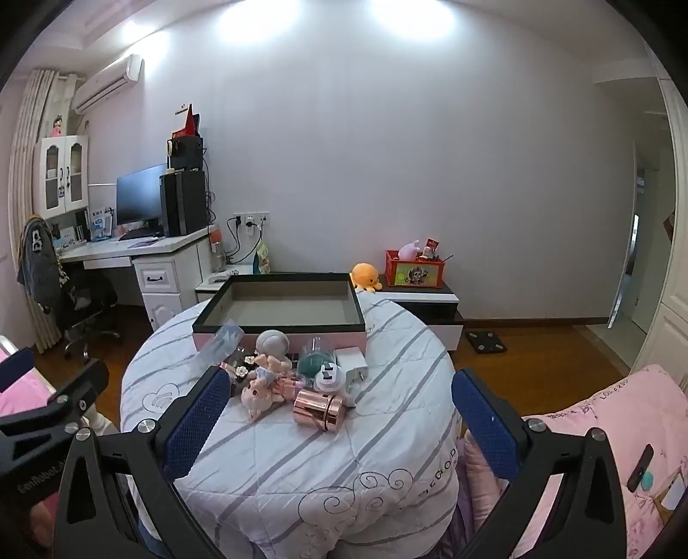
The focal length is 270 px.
Work out whether point <333, 454> or point <534, 202> is the more distant one.
A: point <534, 202>
B: point <333, 454>
=> A
Work out whether point <212, 284> or point <419, 372> is the more distant one.
A: point <419, 372>
B: point <212, 284>
=> B
Where along the depth axis is point <444, 114>, counting from the camera?
A: 3.23 m
B: 2.03 m
C: 1.27 m
=> C
Tell me the distance from the viewpoint to point <117, 372>.
A: 1.19 m
B: 1.98 m
C: 0.72 m
=> A
Give me the depth of point <282, 96>.
A: 0.25 m
B: 0.43 m
C: 1.25 m
D: 0.73 m
=> C
Tell me the distance between point <333, 454> and point <282, 96>.
A: 1.74 m
B: 0.92 m
=> A
